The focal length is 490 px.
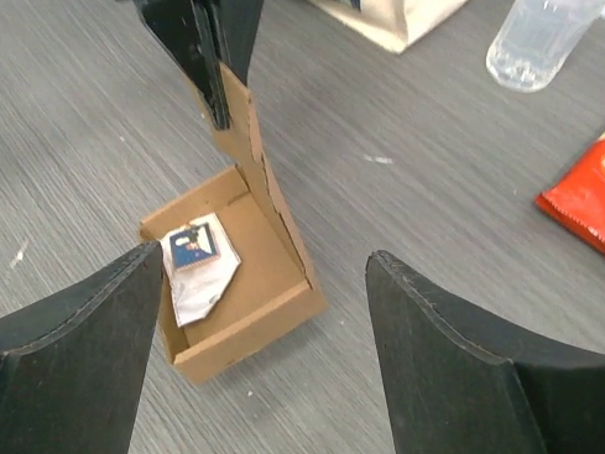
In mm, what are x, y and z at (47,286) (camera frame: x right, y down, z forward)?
(-183, 43, 339)

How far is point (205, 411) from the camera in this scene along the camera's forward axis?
307 millimetres

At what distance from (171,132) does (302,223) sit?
0.143 metres

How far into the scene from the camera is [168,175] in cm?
39.1

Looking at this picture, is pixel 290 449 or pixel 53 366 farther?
pixel 290 449

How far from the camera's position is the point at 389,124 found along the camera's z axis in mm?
431

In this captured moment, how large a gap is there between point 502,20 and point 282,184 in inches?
12.39

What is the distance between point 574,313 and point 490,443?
0.330m

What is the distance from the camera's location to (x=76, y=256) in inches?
13.83

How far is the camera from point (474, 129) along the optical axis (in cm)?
43.4

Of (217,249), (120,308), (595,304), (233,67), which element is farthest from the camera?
(595,304)

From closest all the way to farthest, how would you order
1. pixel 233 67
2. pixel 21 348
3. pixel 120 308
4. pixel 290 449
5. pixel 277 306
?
1. pixel 21 348
2. pixel 120 308
3. pixel 233 67
4. pixel 277 306
5. pixel 290 449

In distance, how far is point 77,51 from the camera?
0.455 metres

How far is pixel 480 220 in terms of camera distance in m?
0.388

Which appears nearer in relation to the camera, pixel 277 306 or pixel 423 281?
pixel 423 281

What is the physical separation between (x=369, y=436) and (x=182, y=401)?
0.389 ft

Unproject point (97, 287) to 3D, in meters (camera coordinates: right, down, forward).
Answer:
(-0.045, 0.013, 0.105)

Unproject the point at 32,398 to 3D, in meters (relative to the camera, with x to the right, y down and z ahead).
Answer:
(-0.039, 0.025, 0.069)

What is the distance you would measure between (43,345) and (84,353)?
0.016 meters

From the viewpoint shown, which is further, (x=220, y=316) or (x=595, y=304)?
(x=595, y=304)

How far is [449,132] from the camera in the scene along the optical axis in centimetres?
43.0

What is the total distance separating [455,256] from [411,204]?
0.173ft

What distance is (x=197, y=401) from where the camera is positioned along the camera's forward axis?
30.9 centimetres
